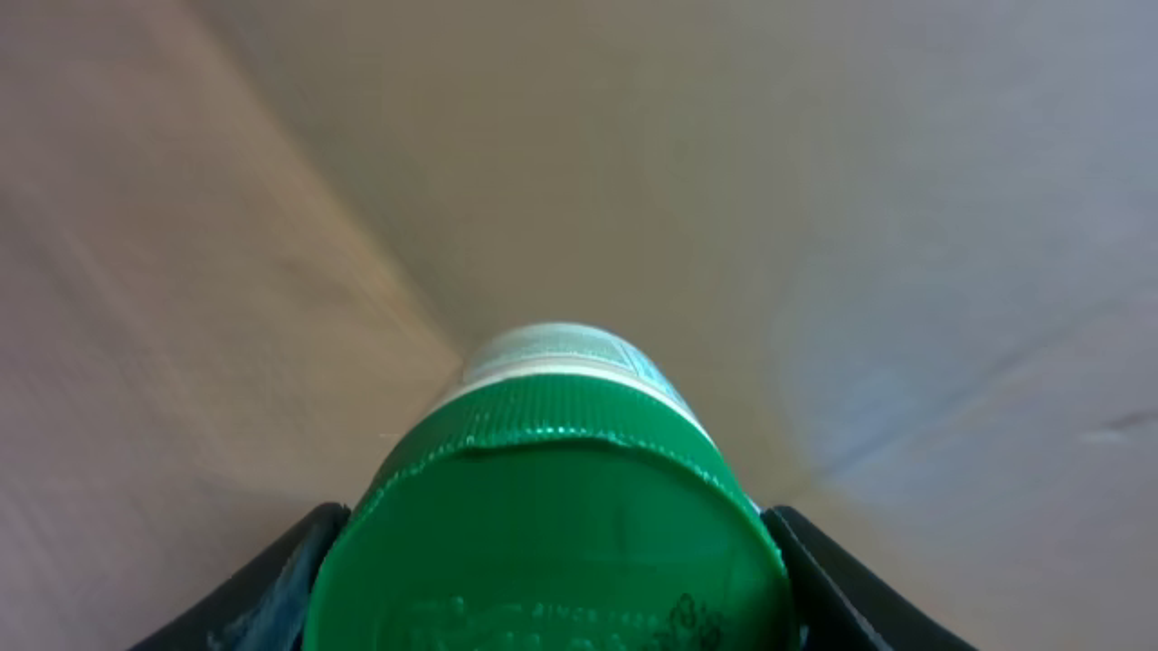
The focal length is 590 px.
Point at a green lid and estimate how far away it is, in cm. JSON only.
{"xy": [552, 532], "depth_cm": 7.3}
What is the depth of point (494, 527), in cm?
7.2
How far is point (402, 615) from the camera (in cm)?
7.1
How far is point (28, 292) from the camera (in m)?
0.197
